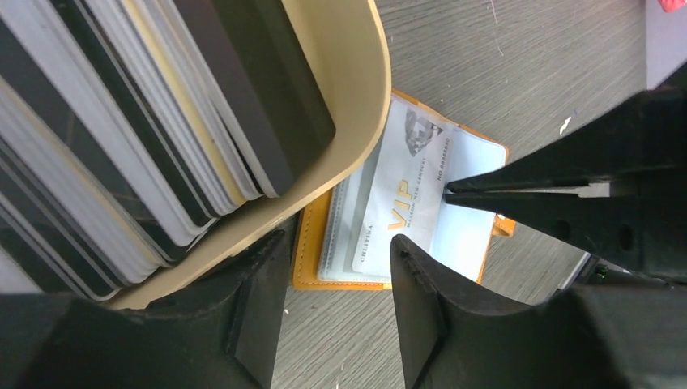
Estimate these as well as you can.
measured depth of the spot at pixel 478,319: 0.05 metres
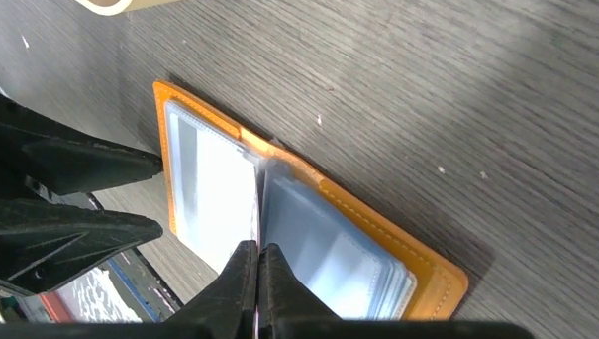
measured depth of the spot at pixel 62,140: 0.21 metres
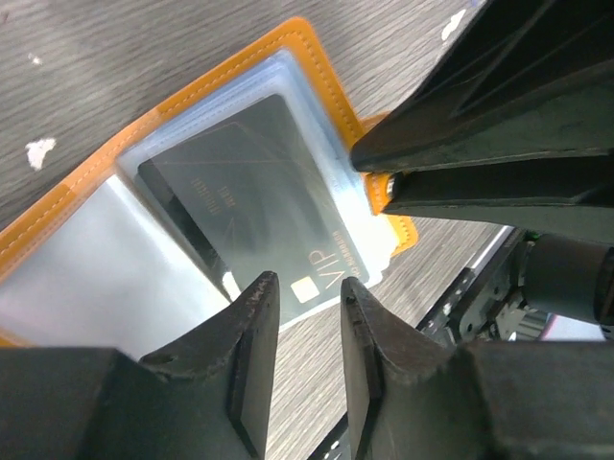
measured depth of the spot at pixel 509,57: 0.10 metres
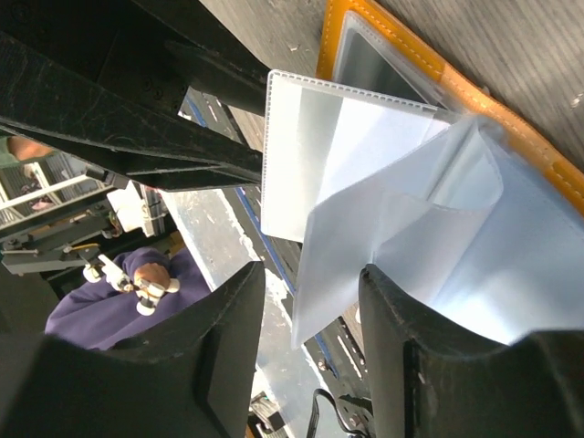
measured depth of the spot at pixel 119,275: 1.03 metres
